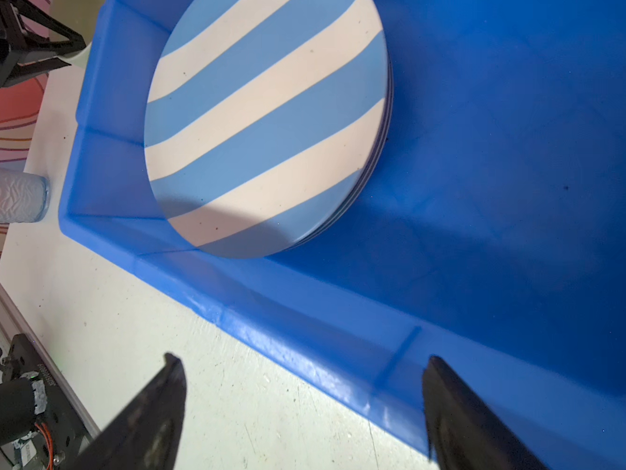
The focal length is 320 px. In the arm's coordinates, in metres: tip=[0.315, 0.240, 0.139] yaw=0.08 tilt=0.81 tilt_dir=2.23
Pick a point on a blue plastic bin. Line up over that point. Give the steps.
Blue plastic bin: pixel (552, 241)
Spot straight below the gripper: (358, 337)
Error right in the image ≈ 0.082 m
Error up in the image ≈ 0.039 m
Image right, in the arm's axes = (cos(yaw), sin(yaw)) = (cos(0.08), sin(0.08)) = (0.997, 0.080)
Image up, in the arm's axes = (-sin(yaw), cos(yaw)) = (-0.080, 0.997)
Move = error right × image right + error up × image up = 0.082 × (0.997, 0.080) + 0.039 × (-0.080, 0.997) = (0.079, 0.045) m
New position = tip + move = (0.315, 0.240) + (0.079, 0.045) = (0.394, 0.285) m
Distance to move = √(0.079² + 0.045²) = 0.091 m
Lined up to begin with (within 0.02 m)? 0.091 ≥ 0.02, so no
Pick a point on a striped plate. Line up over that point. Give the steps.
Striped plate: pixel (270, 98)
Spot straight below the gripper: (358, 337)
Error right in the image ≈ -0.067 m
Error up in the image ≈ 0.132 m
Image right, in the arm's axes = (cos(yaw), sin(yaw)) = (cos(0.08), sin(0.08)) = (0.997, 0.080)
Image up, in the arm's axes = (-sin(yaw), cos(yaw)) = (-0.080, 0.997)
Move = error right × image right + error up × image up = -0.067 × (0.997, 0.080) + 0.132 × (-0.080, 0.997) = (-0.077, 0.126) m
New position = tip + move = (0.315, 0.240) + (-0.077, 0.126) = (0.238, 0.366) m
Distance to move = √((-0.077)² + 0.126²) = 0.148 m
Lined up to begin with (within 0.02 m)? 0.148 ≥ 0.02, so no
